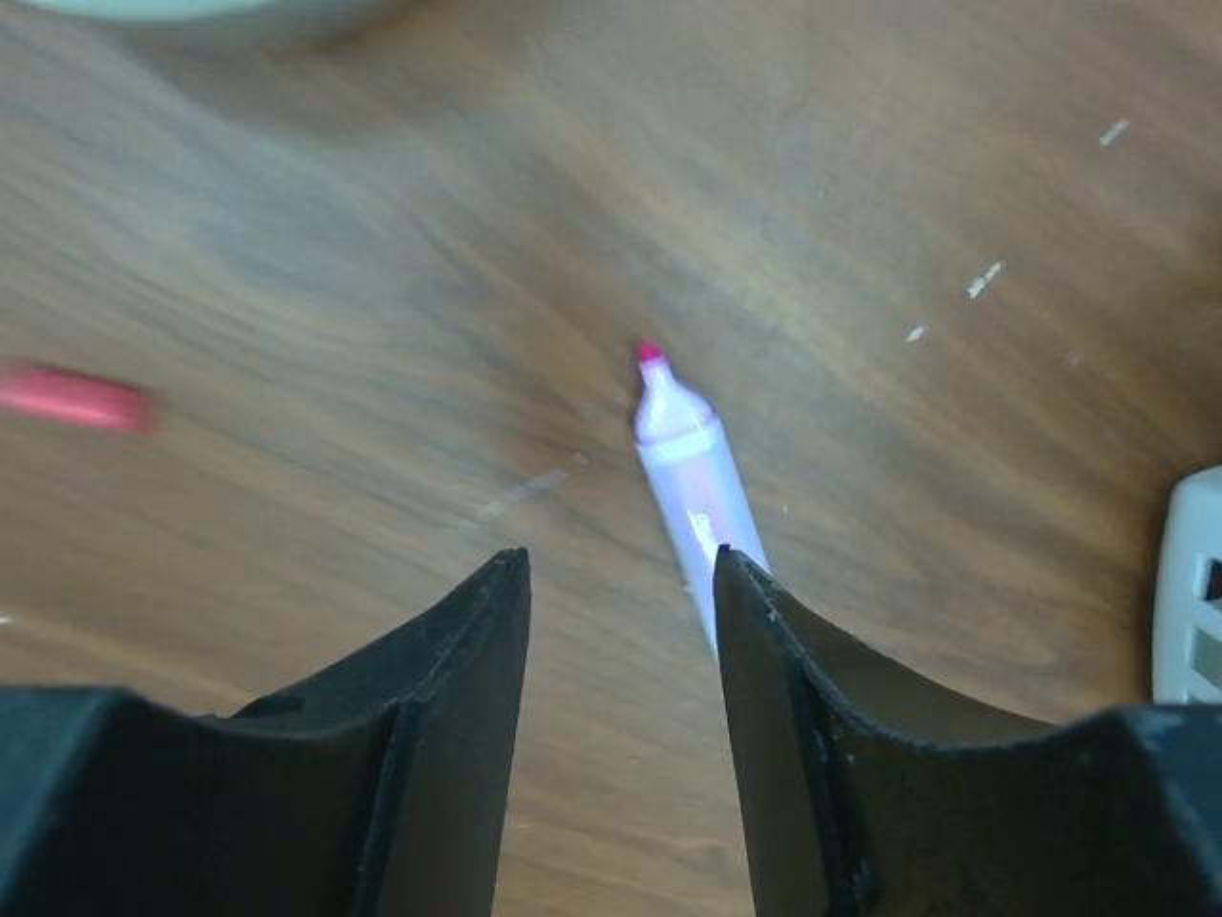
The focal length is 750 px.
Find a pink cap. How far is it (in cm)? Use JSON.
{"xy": [62, 396], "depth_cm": 18.9}
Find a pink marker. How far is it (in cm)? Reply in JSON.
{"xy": [680, 438], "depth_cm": 19.7}
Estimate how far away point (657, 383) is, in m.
0.197
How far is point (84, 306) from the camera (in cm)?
19.0
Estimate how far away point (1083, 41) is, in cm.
18.6
